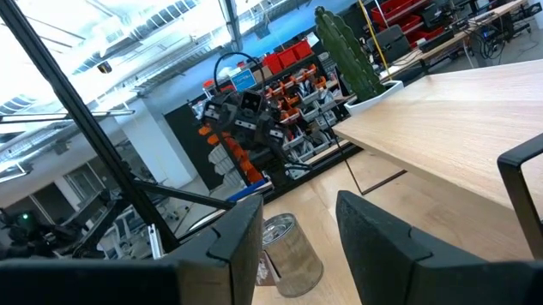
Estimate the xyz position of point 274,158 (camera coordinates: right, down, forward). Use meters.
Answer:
(0.007, 0.016, 0.760)

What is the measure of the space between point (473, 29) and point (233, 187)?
2800mm

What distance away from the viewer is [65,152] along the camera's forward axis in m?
4.446

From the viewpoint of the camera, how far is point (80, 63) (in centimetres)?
347.1

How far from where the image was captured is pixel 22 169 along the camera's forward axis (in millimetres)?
4386

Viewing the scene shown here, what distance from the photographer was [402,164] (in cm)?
24.4

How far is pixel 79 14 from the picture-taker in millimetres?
3131

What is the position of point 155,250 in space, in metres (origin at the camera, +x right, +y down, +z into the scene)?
(-0.299, 0.254, 0.713)

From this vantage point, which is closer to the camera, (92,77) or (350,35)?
(350,35)

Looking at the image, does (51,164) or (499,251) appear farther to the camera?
(51,164)

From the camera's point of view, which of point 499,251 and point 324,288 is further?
point 324,288

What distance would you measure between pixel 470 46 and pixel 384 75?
1.125 m

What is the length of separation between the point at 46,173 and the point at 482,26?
597.9 centimetres

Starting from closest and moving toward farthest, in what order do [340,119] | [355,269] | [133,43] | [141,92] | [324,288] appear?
[355,269] < [324,288] < [340,119] < [133,43] < [141,92]

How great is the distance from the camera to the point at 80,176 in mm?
4485

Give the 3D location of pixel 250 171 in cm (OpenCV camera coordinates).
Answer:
(-22.1, 20.9, 300.2)

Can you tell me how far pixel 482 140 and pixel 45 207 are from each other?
225.86 inches

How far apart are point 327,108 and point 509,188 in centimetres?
239.0

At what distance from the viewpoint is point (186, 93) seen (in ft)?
15.983

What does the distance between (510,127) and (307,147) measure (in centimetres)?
225.5

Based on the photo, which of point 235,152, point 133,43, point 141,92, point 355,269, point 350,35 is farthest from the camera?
point 141,92

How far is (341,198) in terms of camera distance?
9.9 cm

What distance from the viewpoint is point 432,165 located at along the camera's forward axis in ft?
0.675
